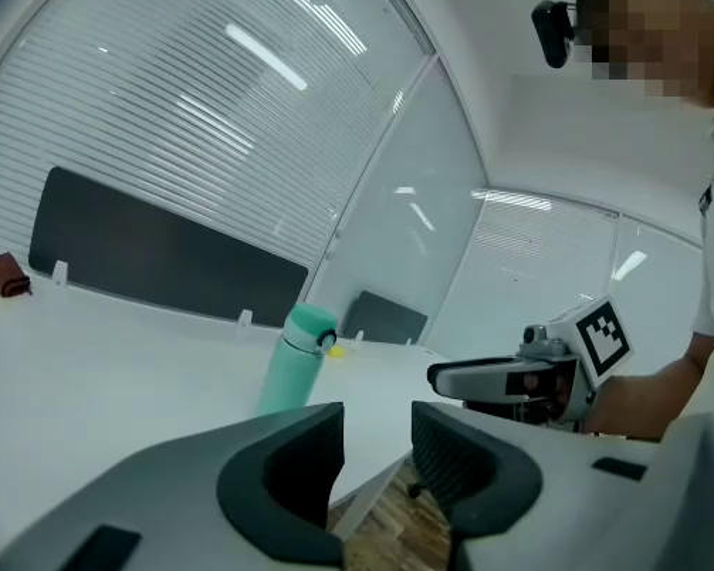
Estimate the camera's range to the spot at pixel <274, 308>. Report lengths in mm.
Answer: About 713 mm.
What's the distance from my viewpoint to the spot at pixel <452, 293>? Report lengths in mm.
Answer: About 1710 mm.
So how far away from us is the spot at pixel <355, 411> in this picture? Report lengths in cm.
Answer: About 45.6 cm.
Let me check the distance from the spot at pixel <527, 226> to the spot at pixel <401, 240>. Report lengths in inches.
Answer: About 48.3 in.
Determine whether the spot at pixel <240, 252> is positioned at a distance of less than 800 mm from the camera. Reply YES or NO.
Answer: YES.
